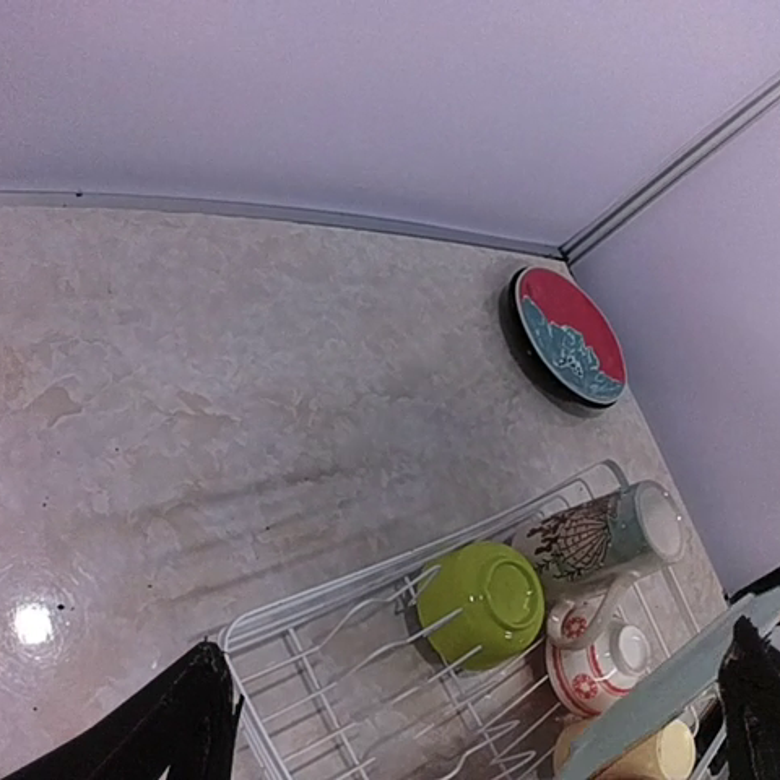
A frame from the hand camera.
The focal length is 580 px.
From the camera's view, if the gripper moved a little leftward, would the space between it and the tall cream printed mug get smaller or larger? larger
A crop window starts centred on the image; to move it farther from the tall cream printed mug, should it slide left or right? left
